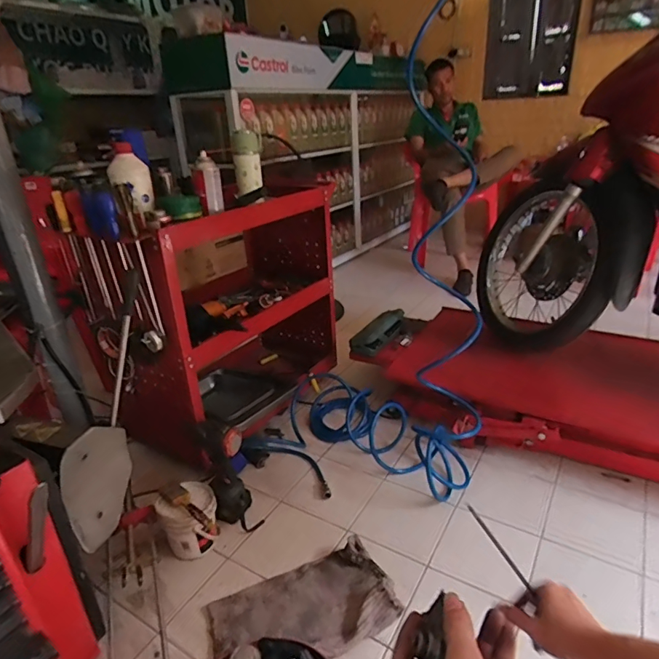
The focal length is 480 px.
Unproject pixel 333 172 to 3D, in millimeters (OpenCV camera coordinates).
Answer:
(23, -913, 2758)

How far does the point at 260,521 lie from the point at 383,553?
304 mm

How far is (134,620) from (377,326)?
3.377 feet

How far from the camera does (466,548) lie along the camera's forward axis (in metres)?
1.063

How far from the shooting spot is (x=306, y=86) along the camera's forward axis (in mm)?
2422

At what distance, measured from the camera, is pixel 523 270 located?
4.792 ft

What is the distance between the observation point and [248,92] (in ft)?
6.962

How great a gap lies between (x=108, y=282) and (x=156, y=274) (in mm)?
142

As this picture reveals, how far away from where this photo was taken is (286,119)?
2325 millimetres

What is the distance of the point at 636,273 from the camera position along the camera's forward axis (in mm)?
1206

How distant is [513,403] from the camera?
1302 millimetres

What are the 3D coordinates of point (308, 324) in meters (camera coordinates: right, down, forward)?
(-0.078, -0.017, 1.719)

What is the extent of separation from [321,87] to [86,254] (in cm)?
193.4

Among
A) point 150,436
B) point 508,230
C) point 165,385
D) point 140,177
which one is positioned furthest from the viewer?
point 508,230

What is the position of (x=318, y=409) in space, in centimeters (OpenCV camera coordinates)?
(-3.7, 26.0, 155.3)

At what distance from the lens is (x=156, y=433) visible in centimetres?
129.4

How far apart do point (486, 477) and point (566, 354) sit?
19.26 inches

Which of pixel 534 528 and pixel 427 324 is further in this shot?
pixel 427 324

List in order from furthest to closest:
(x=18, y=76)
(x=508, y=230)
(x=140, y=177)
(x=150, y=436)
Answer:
(x=18, y=76), (x=508, y=230), (x=150, y=436), (x=140, y=177)

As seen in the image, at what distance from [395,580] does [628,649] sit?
579 millimetres

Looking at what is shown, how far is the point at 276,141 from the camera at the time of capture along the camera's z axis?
2008 millimetres

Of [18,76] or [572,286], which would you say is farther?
[18,76]

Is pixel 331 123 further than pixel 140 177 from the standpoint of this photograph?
Yes
